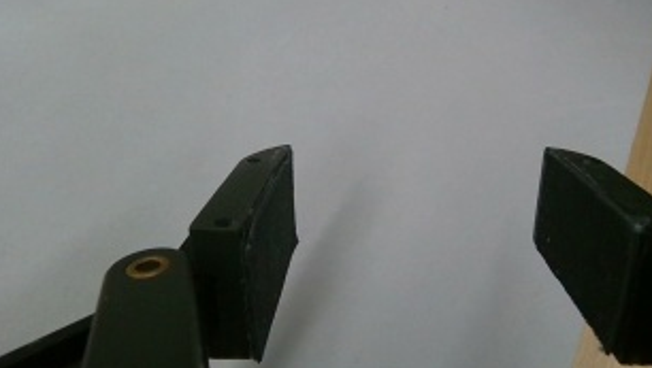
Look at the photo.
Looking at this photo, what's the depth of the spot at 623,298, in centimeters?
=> 7.1 centimeters.
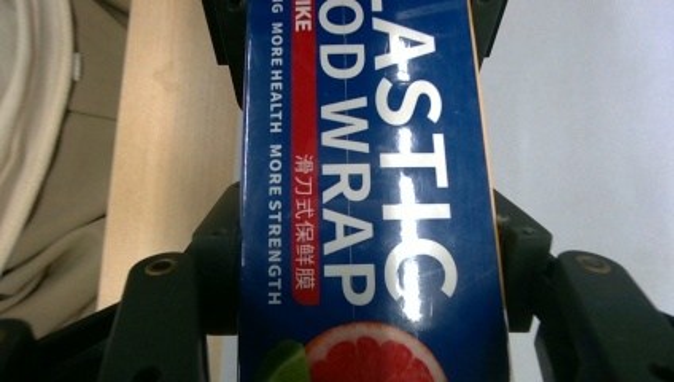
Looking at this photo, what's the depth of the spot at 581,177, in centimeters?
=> 17.1 centimeters.
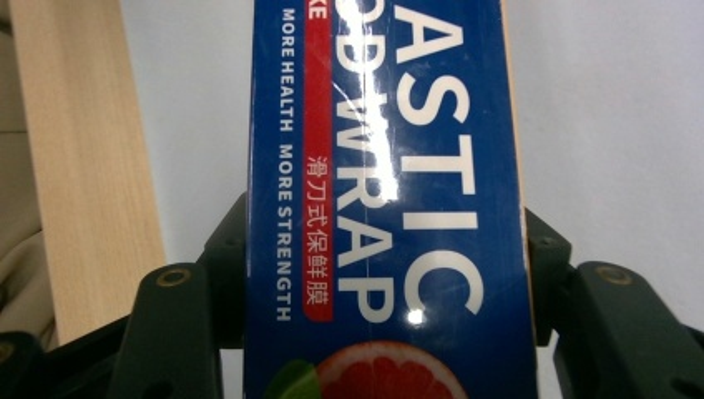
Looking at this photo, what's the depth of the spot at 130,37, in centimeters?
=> 18.3 centimeters.
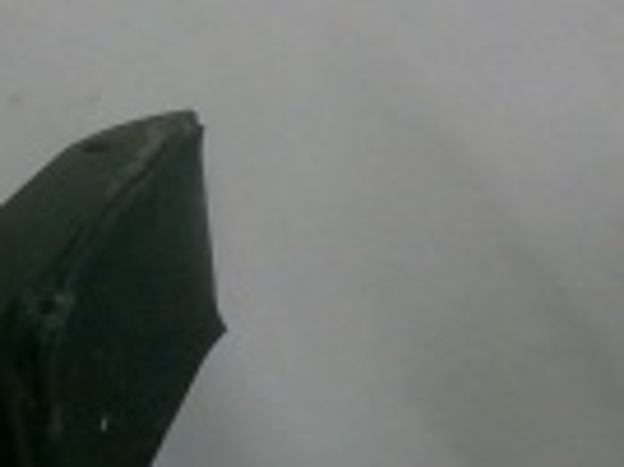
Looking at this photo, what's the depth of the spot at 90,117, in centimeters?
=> 14.5 centimeters.
